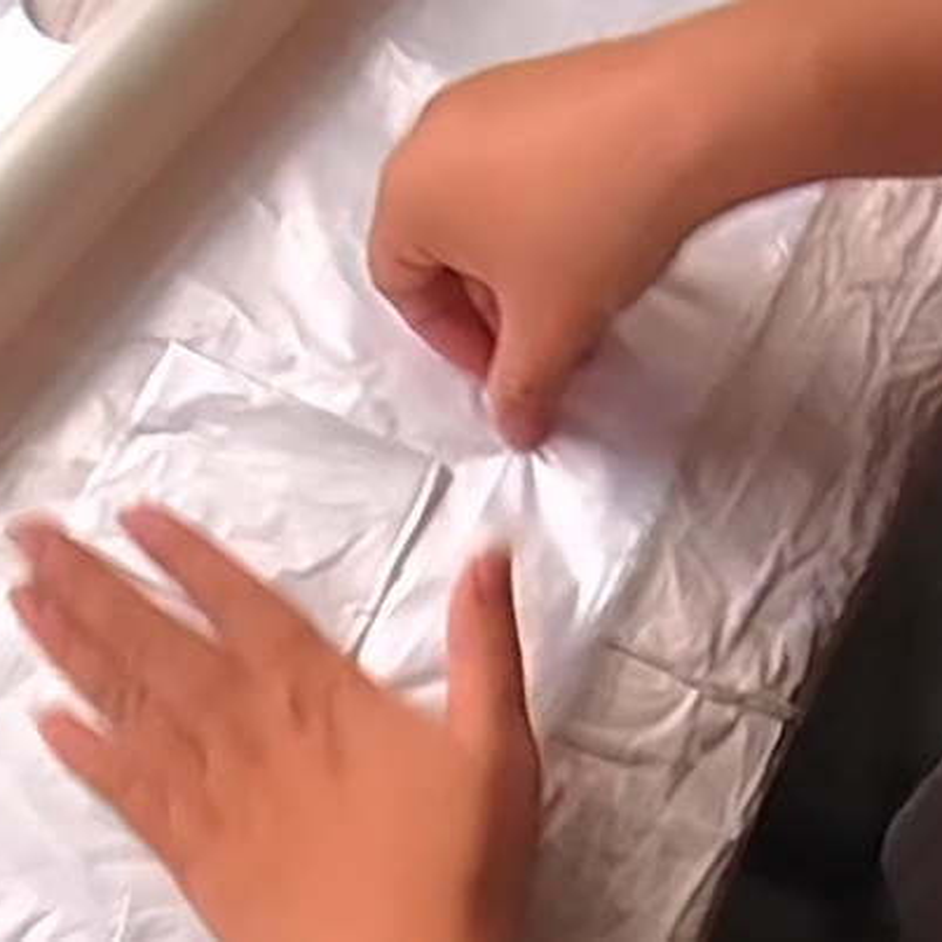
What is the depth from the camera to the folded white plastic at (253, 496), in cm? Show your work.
Edges: (104, 452), (393, 581)
True span across the view ≈ 8.7 cm
Span in pixels = sqrt((393 - 104)^2 + (581 - 452)^2) = 316 px
Focal length ≈ 1390 px
Distance from the camera = focal length * true span / span in pixels = 1390 * 8.7 / 316 = 38.3 cm
